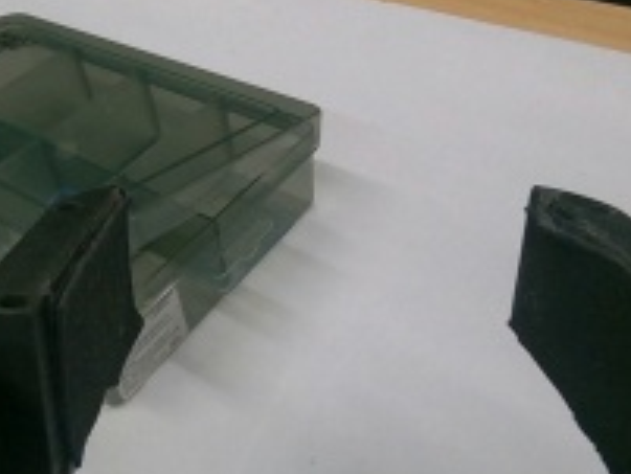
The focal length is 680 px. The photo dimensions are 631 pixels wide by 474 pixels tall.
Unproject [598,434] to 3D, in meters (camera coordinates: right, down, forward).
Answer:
(0.035, 0.024, 0.087)

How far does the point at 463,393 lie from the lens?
0.767ft

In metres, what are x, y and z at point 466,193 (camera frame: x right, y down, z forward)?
(0.066, -0.020, 0.307)

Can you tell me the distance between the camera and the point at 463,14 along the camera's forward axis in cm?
46.7

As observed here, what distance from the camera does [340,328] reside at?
25.5 centimetres

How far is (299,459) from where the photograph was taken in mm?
219

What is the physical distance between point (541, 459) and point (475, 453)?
2.0cm

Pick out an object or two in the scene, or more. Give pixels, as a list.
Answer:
- box [32,127]

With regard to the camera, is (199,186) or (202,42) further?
(202,42)

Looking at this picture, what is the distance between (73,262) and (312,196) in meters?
0.221

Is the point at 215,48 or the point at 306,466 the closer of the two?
the point at 306,466

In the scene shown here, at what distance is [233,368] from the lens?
0.244 meters

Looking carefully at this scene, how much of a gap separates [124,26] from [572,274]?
410mm

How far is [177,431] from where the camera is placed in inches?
8.93

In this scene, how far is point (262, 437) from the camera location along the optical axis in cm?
22.4

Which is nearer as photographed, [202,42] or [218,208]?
[218,208]

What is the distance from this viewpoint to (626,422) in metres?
0.081

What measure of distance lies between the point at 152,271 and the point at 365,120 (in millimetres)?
164
